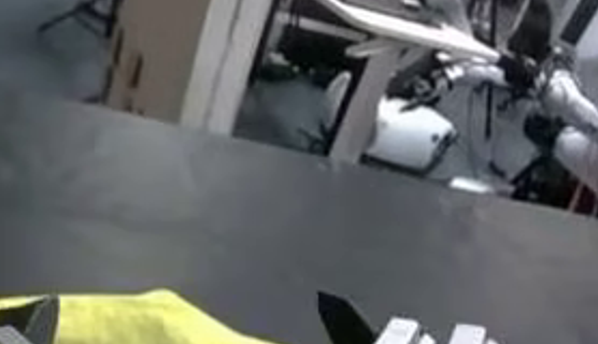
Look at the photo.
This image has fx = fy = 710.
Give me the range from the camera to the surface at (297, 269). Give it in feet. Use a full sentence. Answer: The distance from the camera to the surface at (297, 269) is 1.7 ft.
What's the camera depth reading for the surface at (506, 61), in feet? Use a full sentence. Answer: The camera sees the surface at (506, 61) at a depth of 5.9 ft.
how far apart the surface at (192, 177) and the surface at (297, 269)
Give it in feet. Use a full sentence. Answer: The 3D distance between the surface at (192, 177) and the surface at (297, 269) comes to 0.4 ft.
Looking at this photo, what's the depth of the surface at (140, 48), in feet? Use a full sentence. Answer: The estimated depth of the surface at (140, 48) from the camera is 5.4 ft.
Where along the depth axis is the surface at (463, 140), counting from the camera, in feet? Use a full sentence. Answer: The estimated depth of the surface at (463, 140) from the camera is 13.0 ft.
